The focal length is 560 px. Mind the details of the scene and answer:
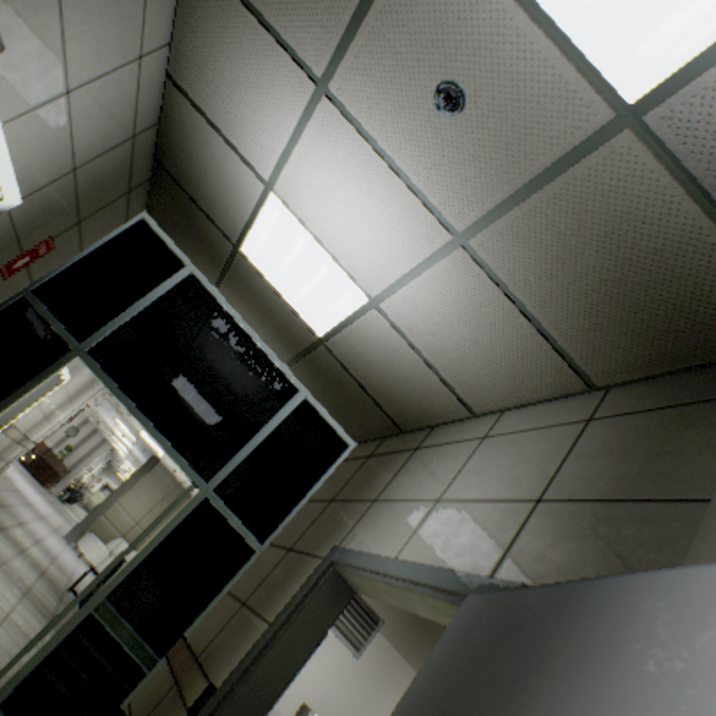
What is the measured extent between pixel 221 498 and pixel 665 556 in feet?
12.5

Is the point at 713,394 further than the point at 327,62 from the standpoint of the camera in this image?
No

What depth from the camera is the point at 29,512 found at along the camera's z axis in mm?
14118

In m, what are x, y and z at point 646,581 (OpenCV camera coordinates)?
(0.58, 0.44, 1.23)

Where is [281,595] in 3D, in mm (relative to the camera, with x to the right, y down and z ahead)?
(-510, 1510, 3822)

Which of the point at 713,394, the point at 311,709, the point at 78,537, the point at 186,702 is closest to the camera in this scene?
the point at 713,394

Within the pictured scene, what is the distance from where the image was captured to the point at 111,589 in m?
4.44

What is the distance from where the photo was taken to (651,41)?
164cm

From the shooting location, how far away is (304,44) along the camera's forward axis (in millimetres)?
2498

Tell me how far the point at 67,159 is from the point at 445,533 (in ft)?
10.3

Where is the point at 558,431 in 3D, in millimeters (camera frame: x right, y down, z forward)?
(960, 335, 2839)

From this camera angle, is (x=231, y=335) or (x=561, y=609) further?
(x=231, y=335)

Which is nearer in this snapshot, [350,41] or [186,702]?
[350,41]

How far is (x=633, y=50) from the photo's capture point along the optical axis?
5.54 ft

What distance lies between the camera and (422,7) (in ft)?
6.60

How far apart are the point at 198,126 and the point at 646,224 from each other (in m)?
2.78

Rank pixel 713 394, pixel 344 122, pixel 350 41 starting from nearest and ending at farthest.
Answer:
pixel 713 394 → pixel 350 41 → pixel 344 122

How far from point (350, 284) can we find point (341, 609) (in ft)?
6.40

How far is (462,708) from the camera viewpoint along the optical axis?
1530 mm

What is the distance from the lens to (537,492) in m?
2.55

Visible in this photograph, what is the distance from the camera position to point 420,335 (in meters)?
3.53

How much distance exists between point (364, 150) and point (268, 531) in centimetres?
351

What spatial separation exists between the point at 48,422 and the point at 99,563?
23.3 ft
